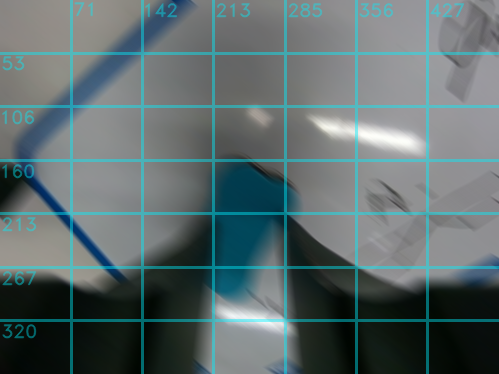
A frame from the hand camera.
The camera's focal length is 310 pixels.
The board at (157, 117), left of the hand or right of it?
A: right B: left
B

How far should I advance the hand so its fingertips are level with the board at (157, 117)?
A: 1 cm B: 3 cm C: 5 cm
C

